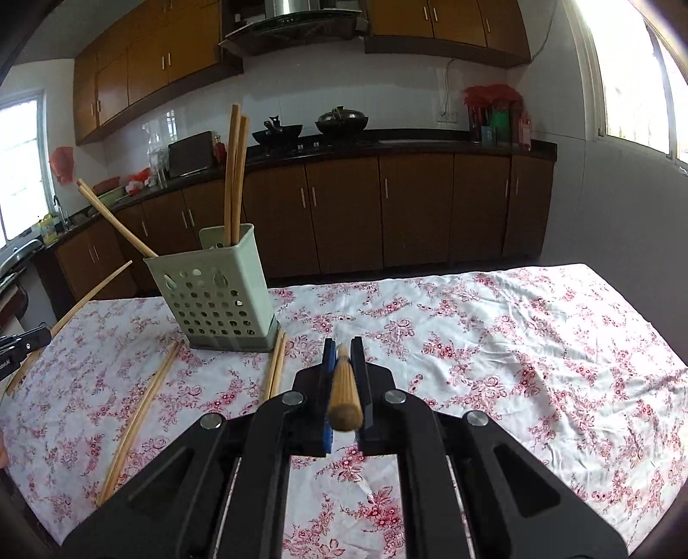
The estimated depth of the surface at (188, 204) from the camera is 1.35 meters.
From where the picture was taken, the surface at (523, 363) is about 0.23 meters away.
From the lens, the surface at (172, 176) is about 1.69 meters away.
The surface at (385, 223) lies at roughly 1.44 meters from the camera.
